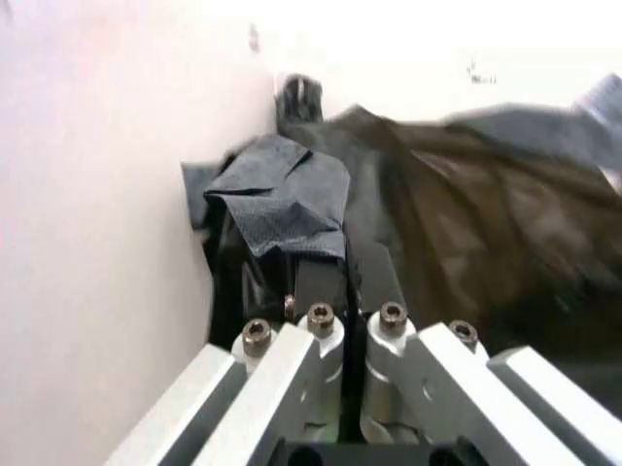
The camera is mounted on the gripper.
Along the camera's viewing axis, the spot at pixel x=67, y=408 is 14 inches out.
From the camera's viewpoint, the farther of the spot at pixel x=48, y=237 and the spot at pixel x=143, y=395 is the spot at pixel x=143, y=395.
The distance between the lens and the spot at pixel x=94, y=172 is 14 inches.
